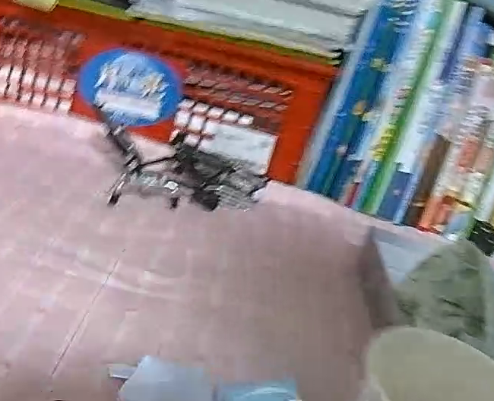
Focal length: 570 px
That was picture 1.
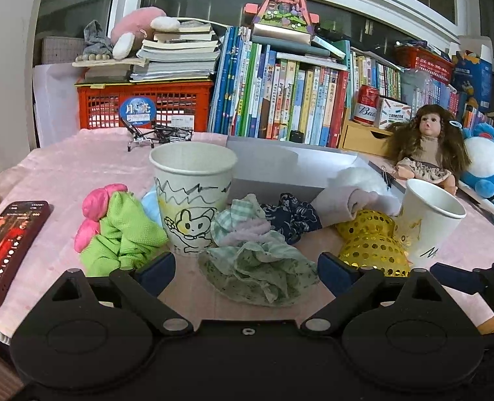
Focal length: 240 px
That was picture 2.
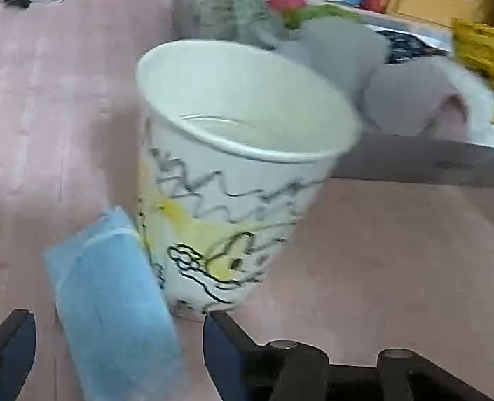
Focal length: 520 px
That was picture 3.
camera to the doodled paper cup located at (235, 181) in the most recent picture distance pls 15.5 cm.
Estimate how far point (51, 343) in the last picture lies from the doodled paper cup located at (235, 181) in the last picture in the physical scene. 9.2 cm.
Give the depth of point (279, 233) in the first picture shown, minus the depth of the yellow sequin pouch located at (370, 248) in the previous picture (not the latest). 27.1 cm.
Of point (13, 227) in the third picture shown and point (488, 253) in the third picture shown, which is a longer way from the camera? Point (488, 253) in the third picture shown.
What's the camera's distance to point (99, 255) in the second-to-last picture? 15.4 cm.
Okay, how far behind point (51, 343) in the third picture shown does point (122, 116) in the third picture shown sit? 12.6 cm.
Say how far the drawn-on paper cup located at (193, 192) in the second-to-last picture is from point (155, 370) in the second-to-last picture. 14.6 cm.
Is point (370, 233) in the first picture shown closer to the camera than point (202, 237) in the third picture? No.
